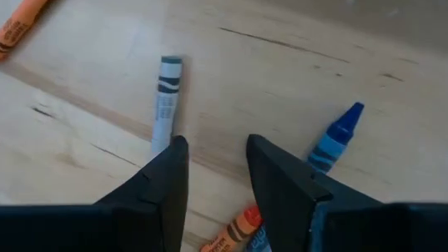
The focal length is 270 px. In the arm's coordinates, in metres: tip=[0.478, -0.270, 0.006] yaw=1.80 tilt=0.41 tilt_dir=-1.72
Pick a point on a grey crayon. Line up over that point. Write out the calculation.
Grey crayon: pixel (167, 101)
Where the gripper would land: (225, 145)
Offset right in the image ~ -0.025 m
Offset up in the image ~ 0.017 m
Image right, in the arm's axes = (cos(yaw), sin(yaw)) = (cos(1.80), sin(1.80)) = (-0.227, 0.974)
Image up, in the arm's axes = (-sin(yaw), cos(yaw)) = (-0.974, -0.227)
Move = offset right * image right + offset up * image up = -0.025 * (-0.227, 0.974) + 0.017 * (-0.974, -0.227) = (-0.011, -0.028) m
Goal = tip + move = (0.478, -0.270) + (-0.011, -0.028) = (0.467, -0.298) m
Distance to move = sqrt((-0.011)**2 + (-0.028)**2) = 0.030 m
Lined up before the move (within 0.02 m)? 0.030 >= 0.02, so no
